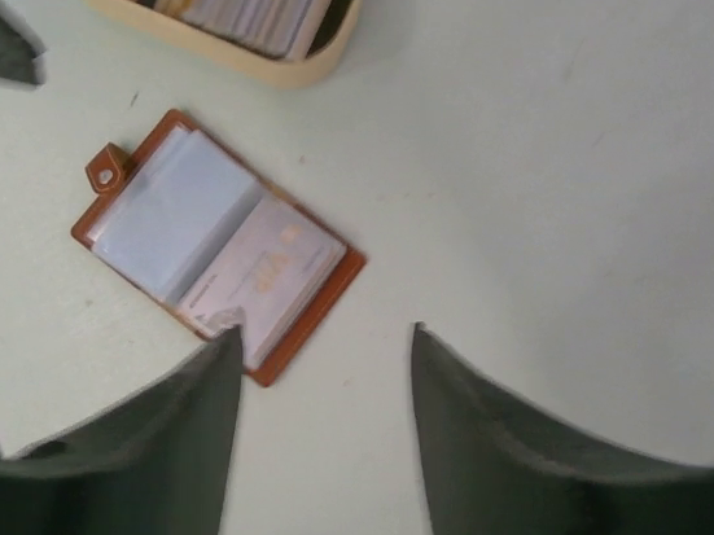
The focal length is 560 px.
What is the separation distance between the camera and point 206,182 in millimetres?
344

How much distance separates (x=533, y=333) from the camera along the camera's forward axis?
1.184 ft

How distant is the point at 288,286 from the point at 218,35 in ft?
0.498

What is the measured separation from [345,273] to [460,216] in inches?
3.29

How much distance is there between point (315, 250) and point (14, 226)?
0.192 m

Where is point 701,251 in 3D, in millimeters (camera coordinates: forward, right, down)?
(375, 226, -10)

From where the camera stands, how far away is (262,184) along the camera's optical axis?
0.349 m

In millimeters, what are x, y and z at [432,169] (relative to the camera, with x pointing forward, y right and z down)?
(366, 48, -64)

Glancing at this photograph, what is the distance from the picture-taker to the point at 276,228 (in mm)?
344

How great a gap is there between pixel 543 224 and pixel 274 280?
6.98 inches

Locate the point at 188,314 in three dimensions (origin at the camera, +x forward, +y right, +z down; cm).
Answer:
(33.6, -10.3, 2.9)

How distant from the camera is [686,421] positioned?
0.363m

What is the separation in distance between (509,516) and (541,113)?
1.153 feet

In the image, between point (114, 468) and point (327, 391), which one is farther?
point (327, 391)

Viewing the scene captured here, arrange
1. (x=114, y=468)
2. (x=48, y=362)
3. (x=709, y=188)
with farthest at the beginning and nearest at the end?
(x=709, y=188) > (x=48, y=362) > (x=114, y=468)

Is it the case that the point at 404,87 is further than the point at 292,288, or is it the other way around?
the point at 404,87

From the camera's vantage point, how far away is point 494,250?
14.33 inches

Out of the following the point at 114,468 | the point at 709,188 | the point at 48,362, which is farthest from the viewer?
the point at 709,188

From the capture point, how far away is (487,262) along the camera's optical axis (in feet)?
1.191

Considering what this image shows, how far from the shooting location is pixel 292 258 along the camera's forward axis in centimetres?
34.2

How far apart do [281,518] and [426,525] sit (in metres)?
0.090

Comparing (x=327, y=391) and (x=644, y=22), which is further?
(x=644, y=22)

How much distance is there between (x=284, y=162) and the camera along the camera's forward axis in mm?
359
